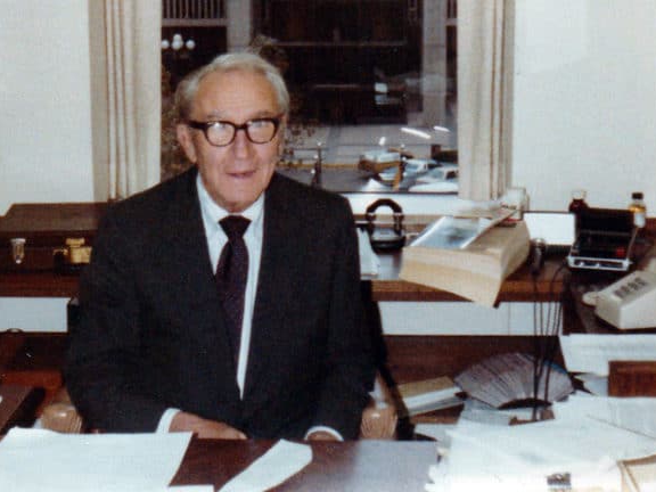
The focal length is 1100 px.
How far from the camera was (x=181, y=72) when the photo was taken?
384 cm

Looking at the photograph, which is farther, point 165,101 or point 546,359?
point 165,101

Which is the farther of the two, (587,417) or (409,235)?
(409,235)

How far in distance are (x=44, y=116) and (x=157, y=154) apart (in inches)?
15.2

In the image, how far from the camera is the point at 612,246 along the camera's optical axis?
3.04 m

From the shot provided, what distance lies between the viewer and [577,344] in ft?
7.75

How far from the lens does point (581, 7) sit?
3491 mm

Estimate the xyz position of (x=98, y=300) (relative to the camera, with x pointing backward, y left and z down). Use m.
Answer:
(-2.17, 0.46, 0.11)

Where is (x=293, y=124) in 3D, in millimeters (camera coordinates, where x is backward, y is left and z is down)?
(-3891, 123, -429)

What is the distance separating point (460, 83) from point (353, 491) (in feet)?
7.50

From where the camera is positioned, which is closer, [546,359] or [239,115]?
[239,115]

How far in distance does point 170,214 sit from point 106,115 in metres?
1.47

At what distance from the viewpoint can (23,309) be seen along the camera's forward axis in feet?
12.4

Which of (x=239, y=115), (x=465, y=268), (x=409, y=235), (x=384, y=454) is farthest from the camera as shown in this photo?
(x=409, y=235)

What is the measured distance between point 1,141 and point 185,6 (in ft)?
2.51

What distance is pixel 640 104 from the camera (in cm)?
354

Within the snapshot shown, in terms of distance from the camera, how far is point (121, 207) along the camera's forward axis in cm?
223

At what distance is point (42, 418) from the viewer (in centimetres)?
212

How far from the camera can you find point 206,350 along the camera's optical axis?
214 cm

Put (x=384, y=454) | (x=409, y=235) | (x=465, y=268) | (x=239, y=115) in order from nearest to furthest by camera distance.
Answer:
(x=384, y=454) → (x=239, y=115) → (x=465, y=268) → (x=409, y=235)

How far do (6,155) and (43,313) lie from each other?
564 millimetres

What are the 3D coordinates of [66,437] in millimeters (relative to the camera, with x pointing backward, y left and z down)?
(-1597, 382, 280)

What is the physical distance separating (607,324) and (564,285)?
284 mm
